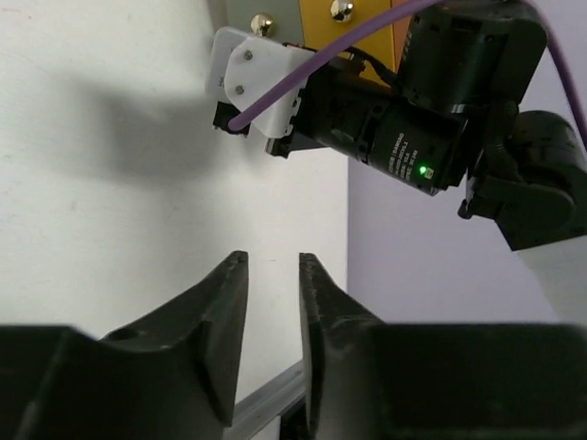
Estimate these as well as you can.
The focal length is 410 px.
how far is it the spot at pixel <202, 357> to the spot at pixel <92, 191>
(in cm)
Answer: 23.5 centimeters
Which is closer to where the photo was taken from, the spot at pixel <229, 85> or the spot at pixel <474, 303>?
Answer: the spot at pixel <229, 85>
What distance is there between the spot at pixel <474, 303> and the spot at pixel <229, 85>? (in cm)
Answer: 72.9 centimeters
